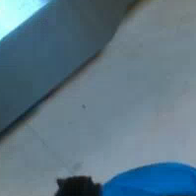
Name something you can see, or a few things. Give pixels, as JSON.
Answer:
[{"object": "blue tamper", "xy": [153, 191]}]

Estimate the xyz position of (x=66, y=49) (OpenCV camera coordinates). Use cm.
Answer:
(-1.0, -1.6, 19.9)

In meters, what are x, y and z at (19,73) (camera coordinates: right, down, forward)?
(-0.025, -0.008, 0.190)

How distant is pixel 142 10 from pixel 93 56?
0.090ft

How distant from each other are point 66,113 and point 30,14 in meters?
0.05

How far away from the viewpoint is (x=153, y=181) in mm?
146

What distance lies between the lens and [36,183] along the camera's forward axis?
215mm

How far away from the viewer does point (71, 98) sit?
8.85 inches

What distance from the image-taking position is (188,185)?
14.4cm

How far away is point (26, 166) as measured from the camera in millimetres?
217

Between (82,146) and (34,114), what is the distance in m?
0.02

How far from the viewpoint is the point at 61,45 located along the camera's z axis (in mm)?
196

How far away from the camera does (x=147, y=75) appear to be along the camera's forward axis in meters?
0.23

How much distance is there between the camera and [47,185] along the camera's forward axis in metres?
0.21
